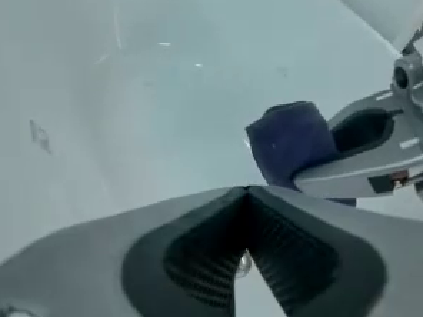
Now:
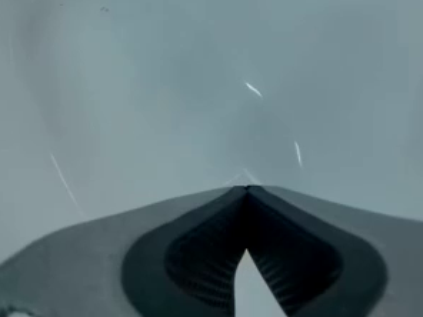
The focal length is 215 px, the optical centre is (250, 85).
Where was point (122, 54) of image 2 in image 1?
[171, 123]
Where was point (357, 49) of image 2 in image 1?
hidden
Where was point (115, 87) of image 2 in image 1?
[166, 150]
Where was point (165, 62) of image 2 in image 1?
[205, 131]
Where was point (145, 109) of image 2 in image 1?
[189, 169]
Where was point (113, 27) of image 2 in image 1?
[164, 98]
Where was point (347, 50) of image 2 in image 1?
hidden
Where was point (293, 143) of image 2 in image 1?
hidden
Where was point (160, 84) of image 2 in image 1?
[201, 150]
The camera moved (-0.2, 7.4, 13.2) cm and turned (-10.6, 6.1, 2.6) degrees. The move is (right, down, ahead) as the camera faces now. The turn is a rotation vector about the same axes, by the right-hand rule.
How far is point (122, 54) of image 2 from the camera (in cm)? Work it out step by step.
Match in image 1: (171, 123)
Lens distortion: too large to triangulate
Depth by eye ≈ 40.2 cm
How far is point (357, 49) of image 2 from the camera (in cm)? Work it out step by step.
Match in image 1: hidden, so can't triangulate
Depth by eye ≈ 32.0 cm
